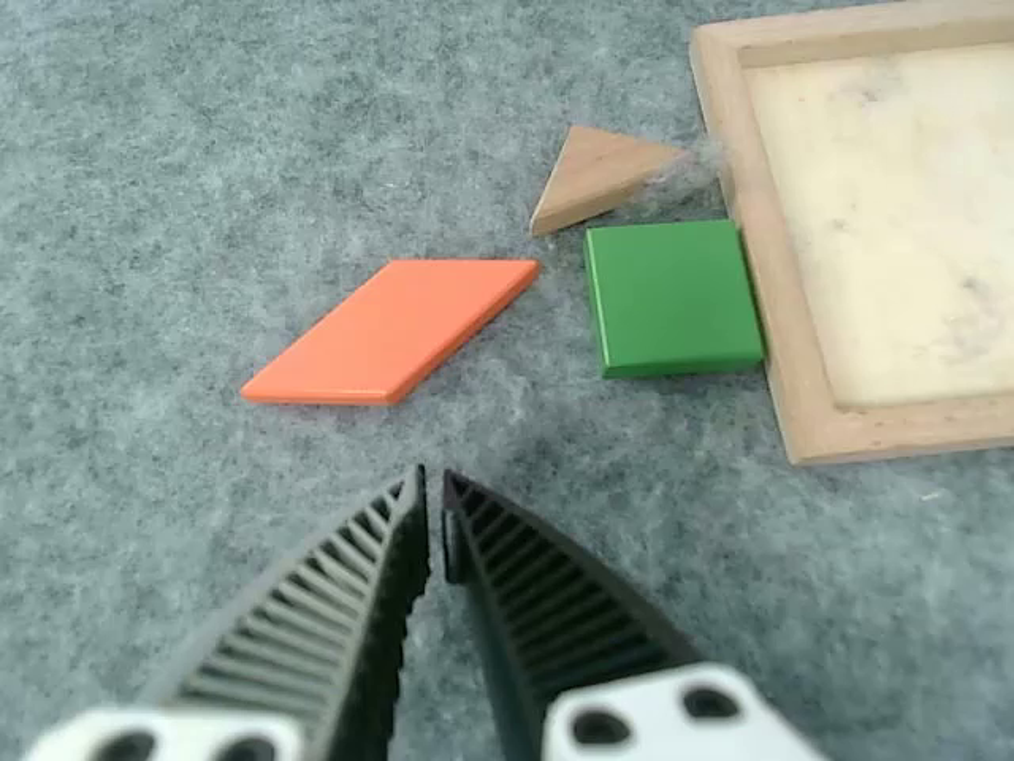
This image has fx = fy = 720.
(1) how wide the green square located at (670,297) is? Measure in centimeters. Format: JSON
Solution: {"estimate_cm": 3.4}
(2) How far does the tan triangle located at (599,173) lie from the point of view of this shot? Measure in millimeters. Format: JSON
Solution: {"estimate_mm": 173}
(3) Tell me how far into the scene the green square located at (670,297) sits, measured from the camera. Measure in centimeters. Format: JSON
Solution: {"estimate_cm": 15.5}
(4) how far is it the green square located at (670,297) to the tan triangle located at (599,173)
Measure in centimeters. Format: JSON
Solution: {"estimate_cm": 3.9}
